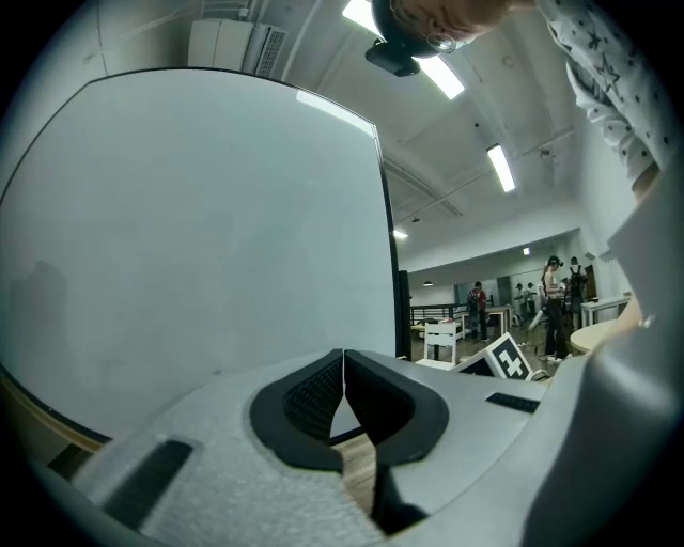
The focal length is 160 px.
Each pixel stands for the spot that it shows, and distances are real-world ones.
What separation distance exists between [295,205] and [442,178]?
376.6 cm

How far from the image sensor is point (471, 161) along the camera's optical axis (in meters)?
2.16

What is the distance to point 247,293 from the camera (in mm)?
204

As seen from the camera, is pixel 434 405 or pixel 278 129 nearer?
pixel 434 405

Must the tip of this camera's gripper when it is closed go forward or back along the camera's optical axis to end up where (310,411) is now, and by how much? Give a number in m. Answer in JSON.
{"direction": "back", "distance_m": 0.043}

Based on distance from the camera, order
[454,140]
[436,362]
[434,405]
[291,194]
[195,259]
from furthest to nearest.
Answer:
[454,140] → [436,362] → [291,194] → [195,259] → [434,405]

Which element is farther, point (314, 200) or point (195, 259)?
point (314, 200)

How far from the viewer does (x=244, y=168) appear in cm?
22.9

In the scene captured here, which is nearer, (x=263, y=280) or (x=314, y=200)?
(x=263, y=280)

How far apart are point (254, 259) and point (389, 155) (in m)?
3.06

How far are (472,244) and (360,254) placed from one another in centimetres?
482.5

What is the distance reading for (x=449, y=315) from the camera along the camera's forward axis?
12.995 ft

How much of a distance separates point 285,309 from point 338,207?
0.718 ft

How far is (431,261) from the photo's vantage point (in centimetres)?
427.6

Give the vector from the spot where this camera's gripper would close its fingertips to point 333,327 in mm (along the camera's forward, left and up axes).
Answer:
(150, 22, -39)

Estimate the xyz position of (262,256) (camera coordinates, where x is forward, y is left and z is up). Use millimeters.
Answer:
(225, 118, 23)

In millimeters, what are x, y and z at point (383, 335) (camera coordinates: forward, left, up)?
(308, -83, -130)

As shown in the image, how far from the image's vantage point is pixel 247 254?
0.702 ft

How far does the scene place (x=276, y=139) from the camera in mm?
271

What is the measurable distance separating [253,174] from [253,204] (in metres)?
0.06

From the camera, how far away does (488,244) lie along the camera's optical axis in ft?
10.81

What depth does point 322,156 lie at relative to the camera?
32.2 cm

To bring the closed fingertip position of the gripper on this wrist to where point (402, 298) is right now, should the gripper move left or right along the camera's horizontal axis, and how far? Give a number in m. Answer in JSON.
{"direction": "right", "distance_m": 0.127}

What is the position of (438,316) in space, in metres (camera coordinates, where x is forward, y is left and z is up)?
(4.207, -2.815, -1.307)

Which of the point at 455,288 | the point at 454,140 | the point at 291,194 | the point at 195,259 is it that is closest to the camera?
the point at 195,259

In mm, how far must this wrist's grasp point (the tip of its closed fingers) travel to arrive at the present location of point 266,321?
153

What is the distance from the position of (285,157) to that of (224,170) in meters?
0.12
